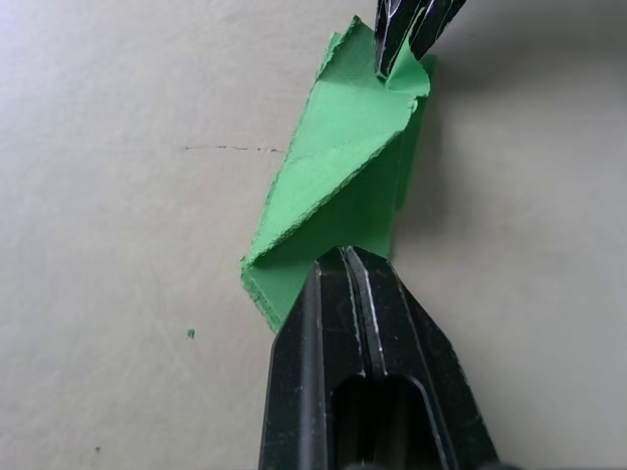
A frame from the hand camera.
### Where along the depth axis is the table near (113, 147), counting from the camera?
The depth is 5.2 in.

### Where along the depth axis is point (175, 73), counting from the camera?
The depth is 6.0 in.

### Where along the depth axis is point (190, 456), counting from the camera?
The depth is 3.4 in.

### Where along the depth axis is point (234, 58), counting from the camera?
The depth is 6.1 in.

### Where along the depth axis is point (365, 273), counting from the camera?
The depth is 3.0 in.

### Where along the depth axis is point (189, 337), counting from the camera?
The depth is 3.9 in.

